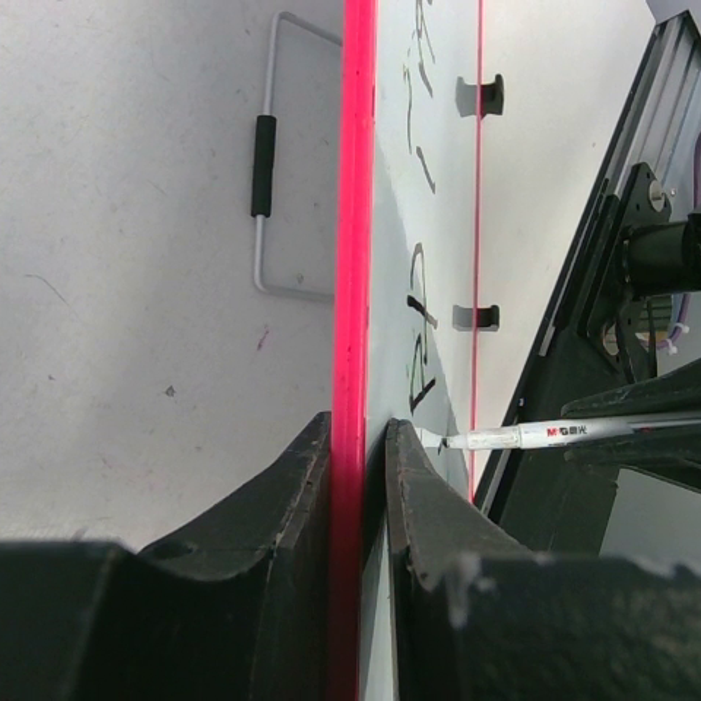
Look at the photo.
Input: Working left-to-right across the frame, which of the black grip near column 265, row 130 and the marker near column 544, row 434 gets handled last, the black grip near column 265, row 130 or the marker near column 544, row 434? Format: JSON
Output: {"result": "the marker"}
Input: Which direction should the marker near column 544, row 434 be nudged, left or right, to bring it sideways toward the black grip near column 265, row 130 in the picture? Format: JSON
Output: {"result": "left"}
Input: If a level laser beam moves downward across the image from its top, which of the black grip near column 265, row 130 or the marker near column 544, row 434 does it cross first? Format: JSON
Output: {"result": "the black grip"}
